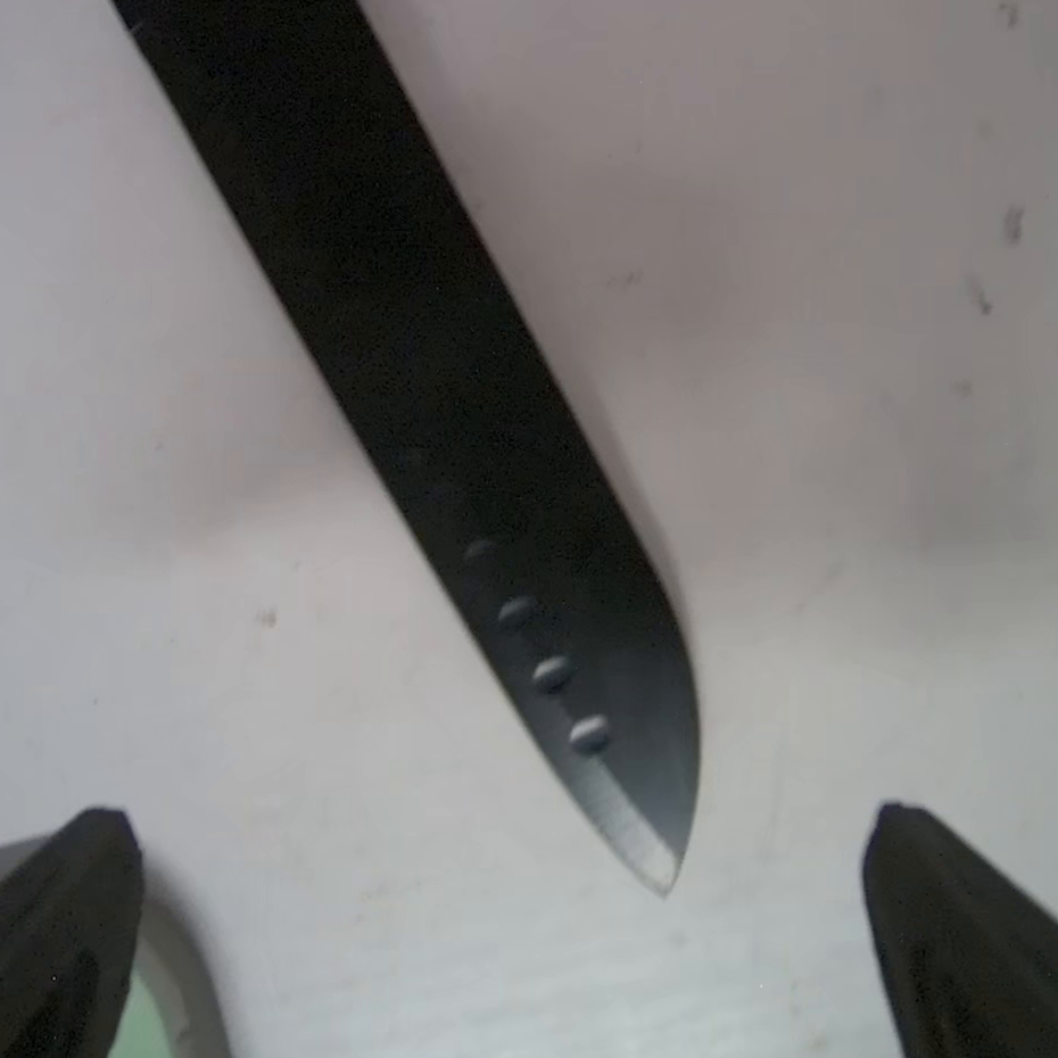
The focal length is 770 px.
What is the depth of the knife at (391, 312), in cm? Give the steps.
True size ≈ 3.9 cm
Opposite edges: (310, 354), (493, 262)
Size in the image = √((493 − 310)² + (354 − 262)²) = 205 px
Depth = focal length × true size ÷ size in the image = 770 × 3.9 ÷ 205 = 14.6 cm
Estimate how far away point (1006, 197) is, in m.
0.14
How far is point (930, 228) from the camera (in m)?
0.14
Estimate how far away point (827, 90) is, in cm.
14.0
